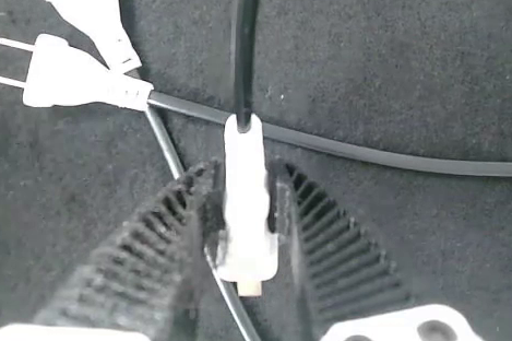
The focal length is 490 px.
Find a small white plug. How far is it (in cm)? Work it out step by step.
Position in the image: (66, 78)
Edges: (70, 105), (72, 47)
Size in pixels = sqrt((72 - 70)^2 + (105 - 47)^2) = 58 px
Physical size: about 2.0 cm
Distance from the camera = focal length * physical size / size in pixels = 490 * 2.0 / 58 = 16.9 cm
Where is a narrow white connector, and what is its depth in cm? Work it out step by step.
Position in the image: (248, 253)
Edges: (247, 131), (247, 294)
Size in pixels = 294 - 131 = 163 px
Physical size: about 4.1 cm
Distance from the camera = focal length * physical size / size in pixels = 490 * 4.1 / 163 = 12.3 cm
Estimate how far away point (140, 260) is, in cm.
9.1
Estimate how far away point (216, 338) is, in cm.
17.1
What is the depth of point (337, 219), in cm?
10.5
